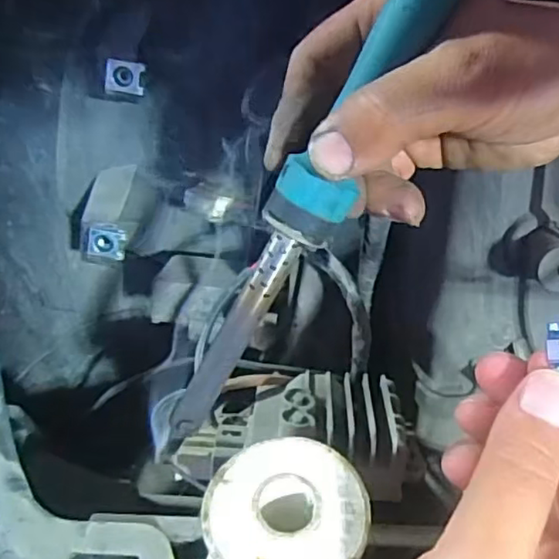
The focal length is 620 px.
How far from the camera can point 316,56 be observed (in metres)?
0.212

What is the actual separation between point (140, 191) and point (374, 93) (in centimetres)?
22.5

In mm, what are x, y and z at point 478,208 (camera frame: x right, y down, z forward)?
(93, -34, 278)

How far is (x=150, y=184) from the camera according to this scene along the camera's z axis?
0.377 meters

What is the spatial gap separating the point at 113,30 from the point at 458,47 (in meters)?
0.206

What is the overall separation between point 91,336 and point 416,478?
0.763ft

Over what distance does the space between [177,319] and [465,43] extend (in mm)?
222

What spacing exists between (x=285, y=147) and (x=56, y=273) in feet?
0.727

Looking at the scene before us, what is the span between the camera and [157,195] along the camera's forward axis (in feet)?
1.247

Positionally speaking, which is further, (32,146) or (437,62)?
(32,146)

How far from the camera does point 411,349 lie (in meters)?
0.341

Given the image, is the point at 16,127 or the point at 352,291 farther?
the point at 16,127

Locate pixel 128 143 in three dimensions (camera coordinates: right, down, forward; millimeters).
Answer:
(-87, -81, 361)

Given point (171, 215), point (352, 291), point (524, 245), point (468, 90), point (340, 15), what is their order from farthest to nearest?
point (171, 215)
point (352, 291)
point (524, 245)
point (340, 15)
point (468, 90)

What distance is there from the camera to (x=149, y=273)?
408 mm

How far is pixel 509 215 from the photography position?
0.273 metres

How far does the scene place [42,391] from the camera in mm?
410

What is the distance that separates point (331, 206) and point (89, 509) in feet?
0.722

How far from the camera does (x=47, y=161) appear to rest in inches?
13.96

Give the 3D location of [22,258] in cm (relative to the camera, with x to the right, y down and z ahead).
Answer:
(-14.6, -1.5, 37.0)

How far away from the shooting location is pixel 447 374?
12.47 inches

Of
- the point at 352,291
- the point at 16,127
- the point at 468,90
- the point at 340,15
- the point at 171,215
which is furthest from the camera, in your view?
the point at 171,215
